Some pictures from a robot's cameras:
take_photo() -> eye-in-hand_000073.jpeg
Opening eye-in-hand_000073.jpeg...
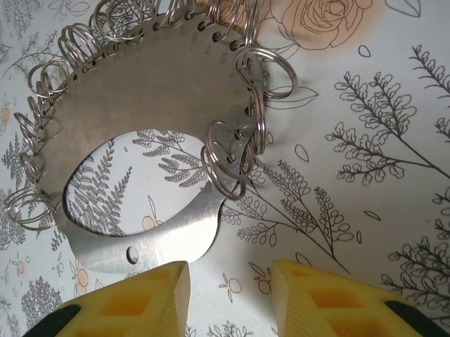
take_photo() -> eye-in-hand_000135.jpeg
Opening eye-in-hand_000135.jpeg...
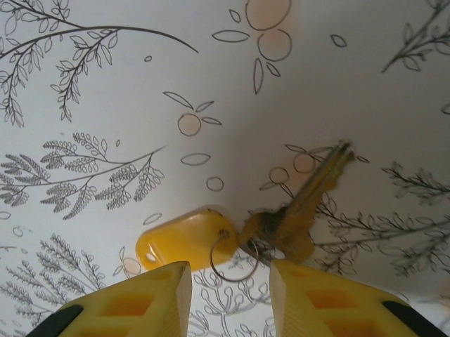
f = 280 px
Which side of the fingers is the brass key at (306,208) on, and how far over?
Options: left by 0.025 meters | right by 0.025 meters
right by 0.025 meters
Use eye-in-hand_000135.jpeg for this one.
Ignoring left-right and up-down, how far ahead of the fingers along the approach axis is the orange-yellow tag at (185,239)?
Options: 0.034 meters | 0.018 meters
0.018 meters
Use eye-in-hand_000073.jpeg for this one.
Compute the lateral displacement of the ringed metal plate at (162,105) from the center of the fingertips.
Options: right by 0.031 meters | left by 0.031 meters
left by 0.031 meters
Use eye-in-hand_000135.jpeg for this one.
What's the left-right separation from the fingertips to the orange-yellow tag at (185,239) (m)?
Left by 0.018 meters
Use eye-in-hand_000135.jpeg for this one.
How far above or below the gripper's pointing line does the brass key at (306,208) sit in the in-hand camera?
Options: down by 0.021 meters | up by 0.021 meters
up by 0.021 meters
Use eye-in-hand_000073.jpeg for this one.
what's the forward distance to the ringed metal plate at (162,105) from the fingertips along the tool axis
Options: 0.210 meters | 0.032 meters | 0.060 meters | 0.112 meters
0.060 meters
